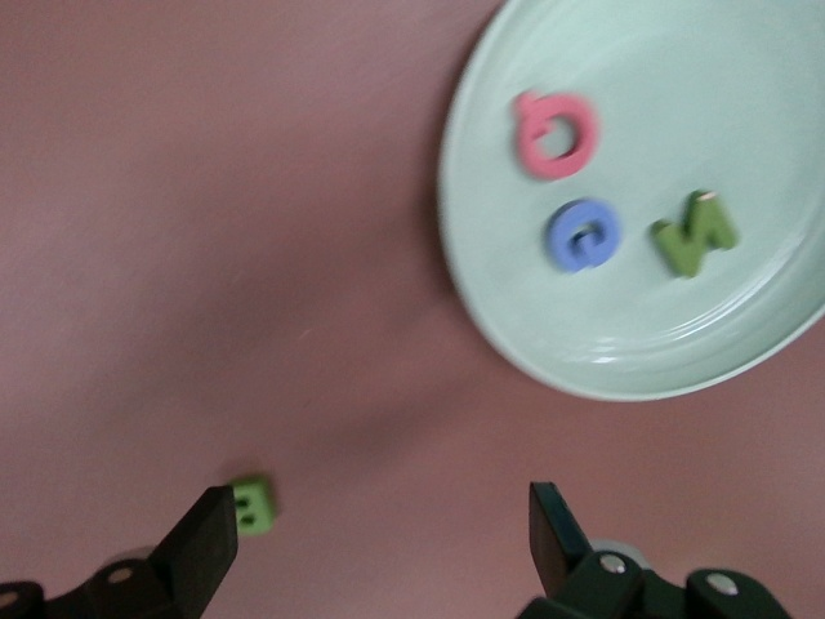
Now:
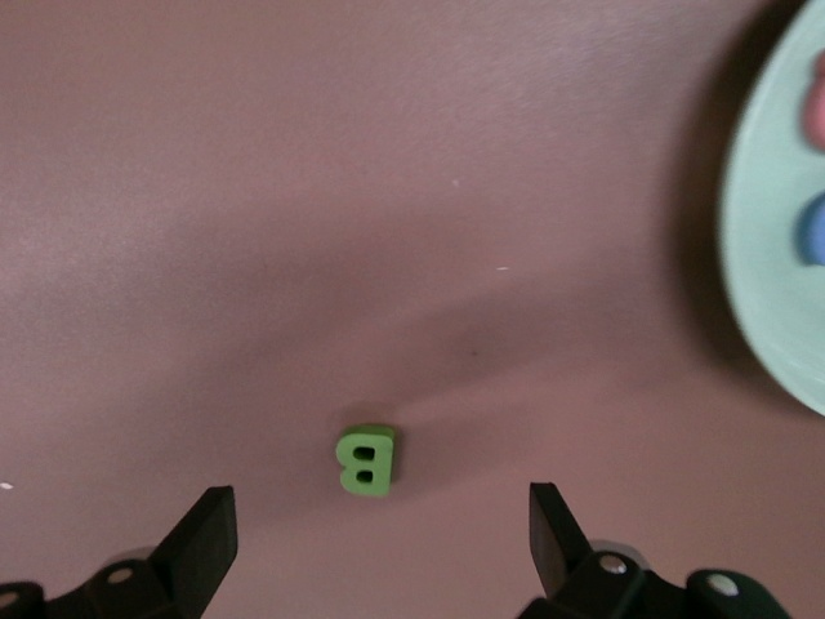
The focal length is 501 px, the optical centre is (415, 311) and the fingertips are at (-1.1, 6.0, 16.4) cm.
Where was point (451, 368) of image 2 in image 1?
[293, 418]
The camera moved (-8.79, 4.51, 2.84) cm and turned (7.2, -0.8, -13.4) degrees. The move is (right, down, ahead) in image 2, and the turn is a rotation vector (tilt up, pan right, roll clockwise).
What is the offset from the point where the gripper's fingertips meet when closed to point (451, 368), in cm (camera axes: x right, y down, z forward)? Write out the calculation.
In image 1: (293, 418)
Lens distortion: small
Without the rotation = (293, 418) rotated by (-7.2, 0.8, 13.4) degrees = (267, 453)
Disparity in x = 267 - 451 = -184 px
Pixels from centre = 267 - 415 = -148 px
Depth = (focal length * move right - pixels from centre * move ahead) / disparity = (501 * (-8.79) - (-148) * 2.84) / (-184) = (-4403.79 - (-420.32)) / (-184) = -3983.47 / (-184) = 21.6 cm
Right of the camera = (x - centre x) * depth / focal length = (451 - 415) * 21.6 / 501 = 1.6 cm
Down from the camera = (y - centre y) * depth / focal length = (368 - 311) * 21.6 / 501 = 2.5 cm
From the fingertips = (right, down, depth) - fingertips = (1.6, 2.5, 21.6) - (-1.1, 6.0, 16.4) = (2.7, -3.5, 5.2) cm
Would the fingertips close on that exact spot? no
